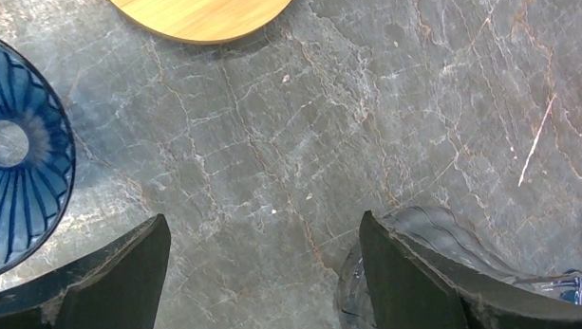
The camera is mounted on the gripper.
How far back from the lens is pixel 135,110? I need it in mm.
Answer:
222
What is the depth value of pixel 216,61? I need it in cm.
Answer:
23.2
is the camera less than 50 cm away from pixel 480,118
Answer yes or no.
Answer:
Yes
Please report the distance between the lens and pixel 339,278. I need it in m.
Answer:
0.253
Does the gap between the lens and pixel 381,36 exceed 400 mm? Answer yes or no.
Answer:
No
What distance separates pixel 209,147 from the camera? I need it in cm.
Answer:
23.6
